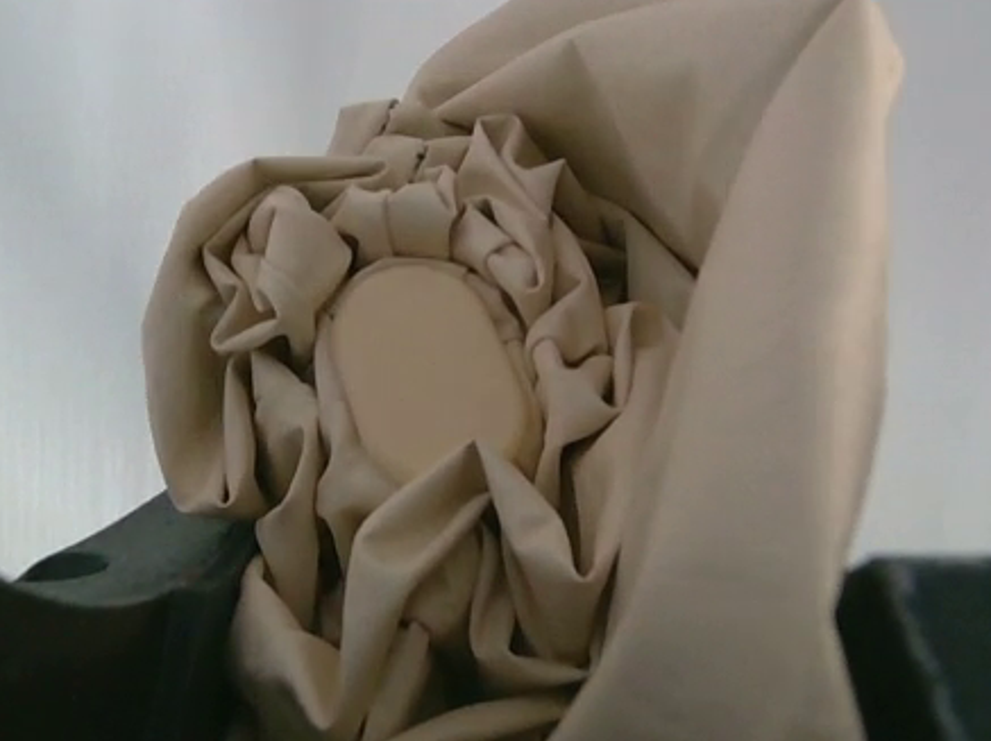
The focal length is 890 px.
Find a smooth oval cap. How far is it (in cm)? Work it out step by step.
Location: (427, 372)
Edges: (397, 267), (455, 448)
Size in pixels = √((455 − 397)² + (448 − 267)²) = 190 px
Physical size ≈ 1.9 cm
Distance from the camera = focal length × physical size ÷ size in pixels = 890 × 1.9 ÷ 190 = 8.9 cm
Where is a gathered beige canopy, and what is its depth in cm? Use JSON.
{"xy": [522, 361], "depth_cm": 8.7}
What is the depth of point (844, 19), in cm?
7.5
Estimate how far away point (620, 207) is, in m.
0.095
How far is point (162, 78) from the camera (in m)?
0.333
